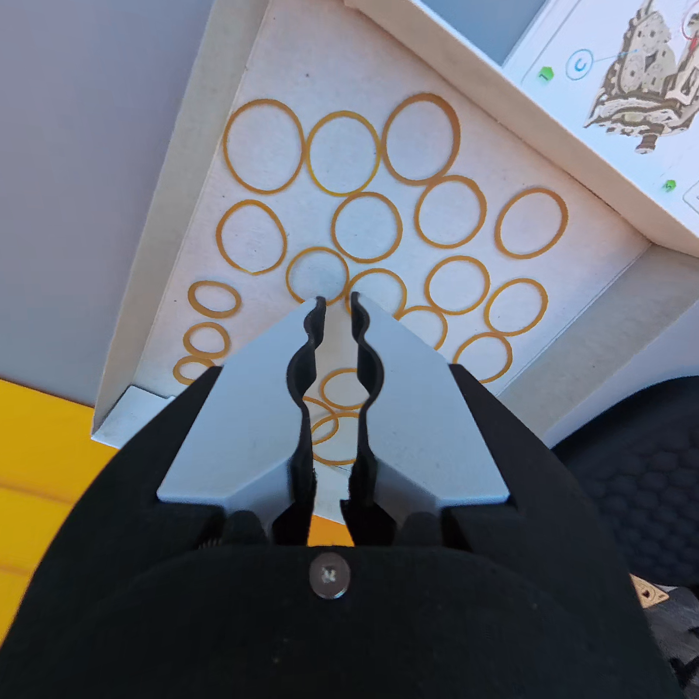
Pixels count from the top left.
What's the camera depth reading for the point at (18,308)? 152 millimeters
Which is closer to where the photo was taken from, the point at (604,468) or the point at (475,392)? the point at (475,392)
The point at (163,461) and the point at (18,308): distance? 142 millimeters
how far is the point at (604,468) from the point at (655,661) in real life 176 millimeters
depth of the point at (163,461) 71 millimeters
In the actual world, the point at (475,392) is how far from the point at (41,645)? 87 millimeters
